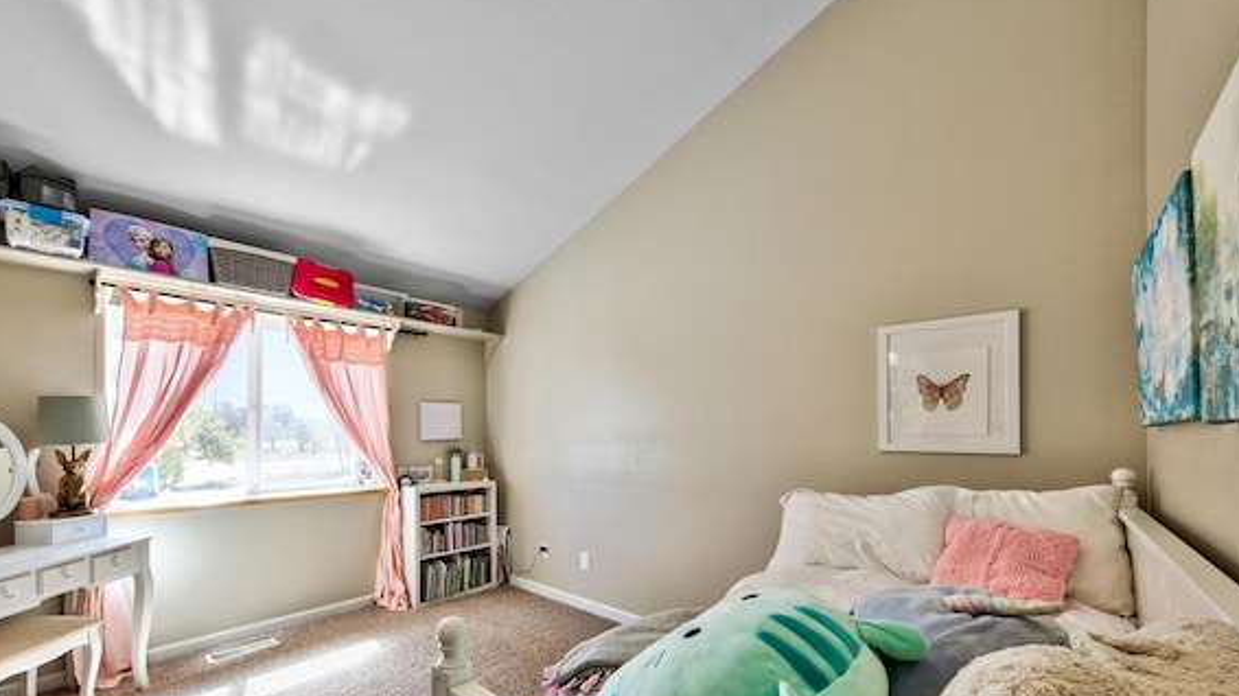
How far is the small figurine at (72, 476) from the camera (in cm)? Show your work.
Endpoints: (72, 445), (73, 516)
Real span ≈ 32.1 cm
Span in the image = √((73 - 72)² + (516 - 445)²) = 71 px
Focal length ≈ 500 px
Distance from the camera = focal length · real span / span in the image = 500 · 32.1 / 71 = 226.1 cm
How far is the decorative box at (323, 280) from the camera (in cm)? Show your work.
Endpoints: (291, 276), (355, 289)
Real span ≈ 40.5 cm
Span in the image = √((355 - 291)² + (289 - 276)²) = 65 px
Distance from the camera = focal length · real span / span in the image = 500 · 40.5 / 65 = 311.5 cm
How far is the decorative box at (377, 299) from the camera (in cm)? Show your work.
Endpoints: (354, 294), (405, 303)
Real span ≈ 35.7 cm
Span in the image = √((405 - 354)² + (303 - 294)²) = 52 px
Distance from the camera = focal length · real span / span in the image = 500 · 35.7 / 52 = 343.3 cm
